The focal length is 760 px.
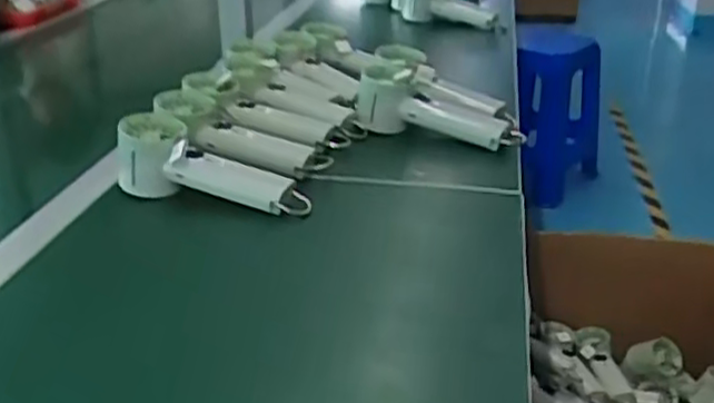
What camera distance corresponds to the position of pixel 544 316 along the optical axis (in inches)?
55.13

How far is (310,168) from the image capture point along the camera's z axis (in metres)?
0.748

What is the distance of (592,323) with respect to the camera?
1416mm

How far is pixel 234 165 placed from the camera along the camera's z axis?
2.352 ft

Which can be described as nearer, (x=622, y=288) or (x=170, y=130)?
(x=170, y=130)

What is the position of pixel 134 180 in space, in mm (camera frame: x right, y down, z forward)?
(-211, -20, 710)

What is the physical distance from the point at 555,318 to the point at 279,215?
0.875 m

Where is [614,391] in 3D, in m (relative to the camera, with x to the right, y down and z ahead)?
(0.425, 0.313, 1.258)

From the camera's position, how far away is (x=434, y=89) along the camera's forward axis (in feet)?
2.929

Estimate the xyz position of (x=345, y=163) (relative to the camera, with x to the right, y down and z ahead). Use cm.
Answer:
(-1.2, -3.9, 77.2)

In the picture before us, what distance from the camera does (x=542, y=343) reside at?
1294 mm

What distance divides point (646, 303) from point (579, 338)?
134 millimetres

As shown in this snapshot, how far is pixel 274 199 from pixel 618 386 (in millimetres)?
853

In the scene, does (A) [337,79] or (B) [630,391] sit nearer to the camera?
(A) [337,79]

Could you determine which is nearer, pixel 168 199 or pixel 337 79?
pixel 168 199

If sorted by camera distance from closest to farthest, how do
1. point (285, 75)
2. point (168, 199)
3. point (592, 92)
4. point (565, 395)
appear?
point (168, 199) → point (285, 75) → point (565, 395) → point (592, 92)

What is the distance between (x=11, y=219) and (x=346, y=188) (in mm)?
961

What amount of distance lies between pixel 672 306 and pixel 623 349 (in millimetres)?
116

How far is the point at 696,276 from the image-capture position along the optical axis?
1349 millimetres

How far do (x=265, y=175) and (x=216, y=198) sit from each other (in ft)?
0.168

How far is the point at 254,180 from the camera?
2.291ft

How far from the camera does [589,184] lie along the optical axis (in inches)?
110.27

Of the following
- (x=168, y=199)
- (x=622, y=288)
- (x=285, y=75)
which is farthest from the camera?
(x=622, y=288)
